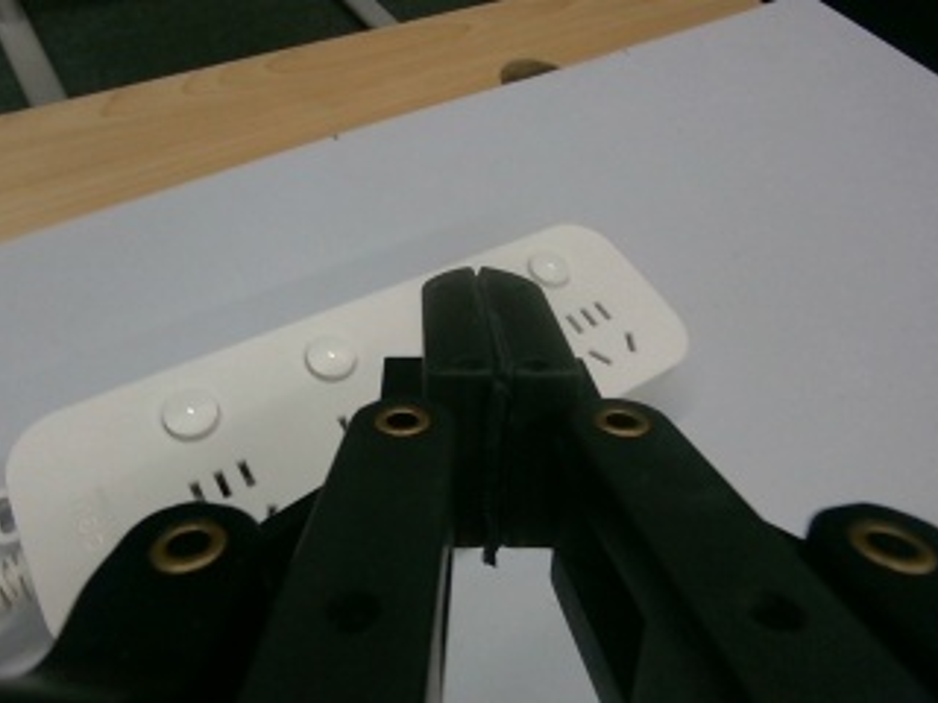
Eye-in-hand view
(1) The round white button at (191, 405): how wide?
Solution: 1.4 cm.
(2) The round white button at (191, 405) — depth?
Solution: 17.2 cm.
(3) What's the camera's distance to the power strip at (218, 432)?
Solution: 17.1 cm.
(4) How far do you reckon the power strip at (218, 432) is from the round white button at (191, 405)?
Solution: 1.0 cm.
